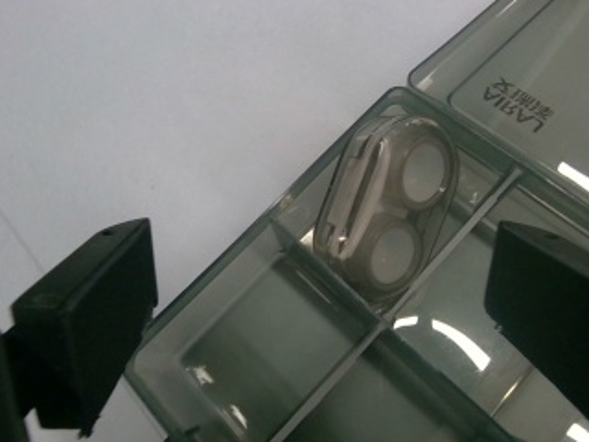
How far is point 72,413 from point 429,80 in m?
0.166

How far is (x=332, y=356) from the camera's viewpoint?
15.0 cm

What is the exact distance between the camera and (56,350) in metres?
0.061

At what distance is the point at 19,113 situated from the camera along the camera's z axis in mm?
205

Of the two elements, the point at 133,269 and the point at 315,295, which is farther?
the point at 315,295

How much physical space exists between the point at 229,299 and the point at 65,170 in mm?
107

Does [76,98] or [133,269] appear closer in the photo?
[133,269]

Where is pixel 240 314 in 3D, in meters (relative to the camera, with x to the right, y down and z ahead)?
(-0.021, 0.037, 0.158)

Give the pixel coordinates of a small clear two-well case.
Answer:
[389,209]

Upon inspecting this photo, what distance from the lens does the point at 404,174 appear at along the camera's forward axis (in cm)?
13.2

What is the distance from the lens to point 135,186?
184 mm

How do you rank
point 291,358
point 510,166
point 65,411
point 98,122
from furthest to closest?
point 98,122 > point 291,358 > point 510,166 > point 65,411

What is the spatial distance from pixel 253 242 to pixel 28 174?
125mm

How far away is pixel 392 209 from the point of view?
0.134m

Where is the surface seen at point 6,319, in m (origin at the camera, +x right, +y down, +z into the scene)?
(-0.125, 0.043, 0.169)

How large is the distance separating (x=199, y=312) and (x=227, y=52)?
0.131 meters

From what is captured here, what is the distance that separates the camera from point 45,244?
17.9cm

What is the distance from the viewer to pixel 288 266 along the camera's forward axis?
16.1cm
